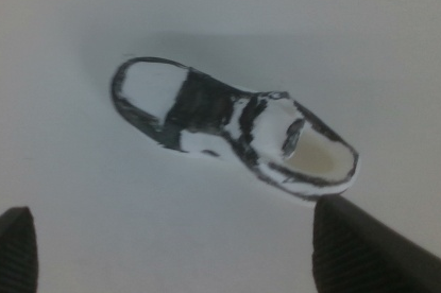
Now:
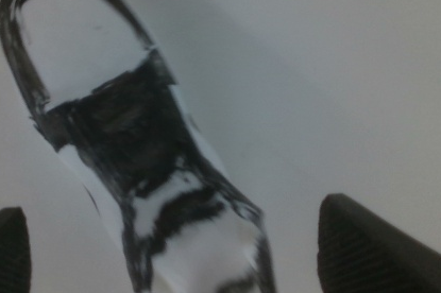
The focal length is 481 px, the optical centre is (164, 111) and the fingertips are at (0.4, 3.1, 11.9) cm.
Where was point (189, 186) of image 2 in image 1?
[244, 104]
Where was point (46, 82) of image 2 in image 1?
[152, 113]
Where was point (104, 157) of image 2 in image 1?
[199, 121]
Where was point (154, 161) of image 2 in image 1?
[222, 107]
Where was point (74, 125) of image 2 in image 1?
[177, 119]
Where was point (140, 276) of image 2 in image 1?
[250, 155]
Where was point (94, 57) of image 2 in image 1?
[164, 87]
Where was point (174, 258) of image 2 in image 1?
[259, 137]
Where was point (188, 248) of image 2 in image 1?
[262, 128]
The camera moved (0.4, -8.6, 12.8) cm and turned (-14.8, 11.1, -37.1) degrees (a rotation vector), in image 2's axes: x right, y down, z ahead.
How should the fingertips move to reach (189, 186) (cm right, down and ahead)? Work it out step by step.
Match in image 1: (244, 104)
Lens distortion: small
Corrected for the turn = (244, 104) rotated by (14.8, -11.1, 37.1) degrees = (184, 8)
Disparity in y = 8 - 186 = -178 px
Pixels from centre = 8 - 111 = -103 px
Depth = (focal length * move down - pixels from centre * move ahead) / disparity = (481 * (-8.6) - (-103) * 12.8) / (-178) = (-4136.6 - (-1318.4)) / (-178) = -2818.2 / (-178) = 15.8 cm
Right of the camera = (x - centre x) * depth / focal length = (189 - 164) * 15.8 / 481 = 0.8 cm
Down from the camera = (y - centre y) * depth / focal length = (186 - 111) * 15.8 / 481 = 2.5 cm
Offset = (right, down, depth) - fingertips = (0.8, 2.5, 15.8) - (0.4, 3.1, 11.9) = (0.4, -0.6, 3.9) cm
Between the fingers? no
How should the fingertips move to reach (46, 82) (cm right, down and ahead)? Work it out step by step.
Match in image 1: (152, 113)
Lens distortion: small
Corrected for the turn = (152, 113) rotated by (14.8, -11.1, 37.1) degrees = (103, -46)
Disparity in y = -46 - 82 = -128 px
Pixels from centre = -46 - 111 = -157 px
Depth = (focal length * move down - pixels from centre * move ahead) / disparity = (481 * (-8.6) - (-157) * 12.8) / (-128) = (-4136.6 - (-2009.6)) / (-128) = -2127 / (-128) = 16.6 cm
Right of the camera = (x - centre x) * depth / focal length = (46 - 164) * 16.6 / 481 = -4.1 cm
Down from the camera = (y - centre y) * depth / focal length = (82 - 111) * 16.6 / 481 = -1.0 cm
Offset = (right, down, depth) - fingertips = (-4.1, -1.0, 16.6) - (0.4, 3.1, 11.9) = (-4.5, -4.1, 4.7) cm
Between the fingers? no
